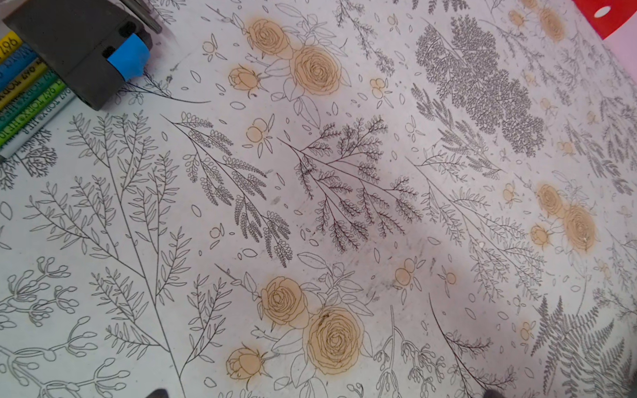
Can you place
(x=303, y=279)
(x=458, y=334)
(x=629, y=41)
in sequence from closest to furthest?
1. (x=303, y=279)
2. (x=458, y=334)
3. (x=629, y=41)

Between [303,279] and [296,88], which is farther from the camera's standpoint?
[296,88]

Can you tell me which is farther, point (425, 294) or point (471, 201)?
point (471, 201)

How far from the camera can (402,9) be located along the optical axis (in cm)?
29.5

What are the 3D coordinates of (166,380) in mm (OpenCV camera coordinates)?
(-82, 91, 164)

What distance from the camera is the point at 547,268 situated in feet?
0.872

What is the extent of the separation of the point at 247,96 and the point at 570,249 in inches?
12.13

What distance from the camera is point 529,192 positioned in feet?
0.933

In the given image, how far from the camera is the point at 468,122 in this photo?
284 mm

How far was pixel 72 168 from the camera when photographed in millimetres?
180

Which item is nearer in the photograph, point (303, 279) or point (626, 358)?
point (303, 279)

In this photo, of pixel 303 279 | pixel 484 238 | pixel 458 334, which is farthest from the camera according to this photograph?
pixel 484 238

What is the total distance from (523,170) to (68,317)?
35.3cm

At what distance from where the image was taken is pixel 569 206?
29.6 centimetres

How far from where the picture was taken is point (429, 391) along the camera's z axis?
0.204 meters

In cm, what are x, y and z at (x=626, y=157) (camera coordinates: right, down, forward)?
(34.4, -4.2, 34.5)

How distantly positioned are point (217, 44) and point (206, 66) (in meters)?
0.019

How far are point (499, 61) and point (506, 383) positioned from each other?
27.7 cm

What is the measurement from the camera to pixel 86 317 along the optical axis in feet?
0.532

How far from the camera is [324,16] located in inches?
10.44

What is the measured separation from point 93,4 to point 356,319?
0.749 feet

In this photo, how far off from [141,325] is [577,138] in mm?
419

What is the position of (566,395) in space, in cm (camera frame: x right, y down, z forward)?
(20.2, 15.0, 23.6)
